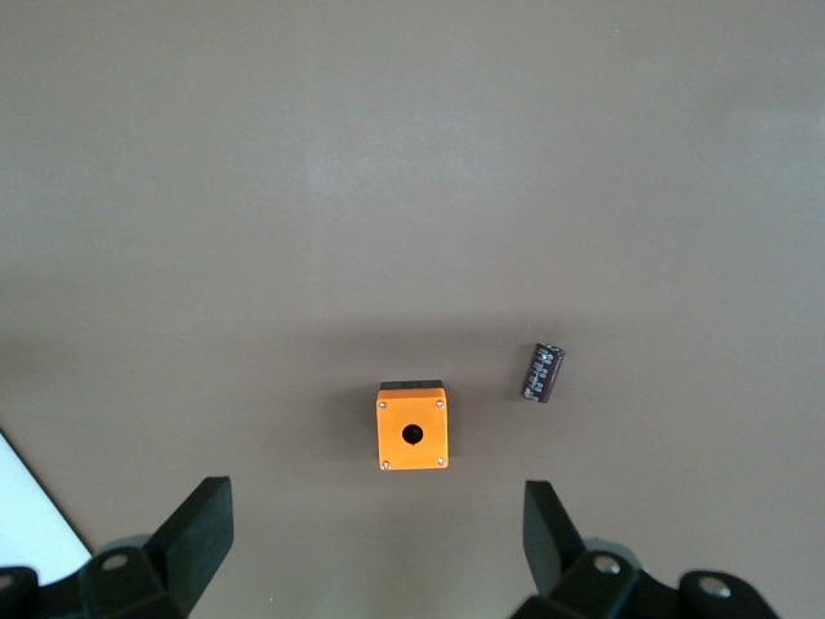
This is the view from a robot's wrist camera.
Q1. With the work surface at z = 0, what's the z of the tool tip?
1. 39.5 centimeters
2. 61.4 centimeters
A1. 1

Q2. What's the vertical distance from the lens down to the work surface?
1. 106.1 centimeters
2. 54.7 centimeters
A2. 2

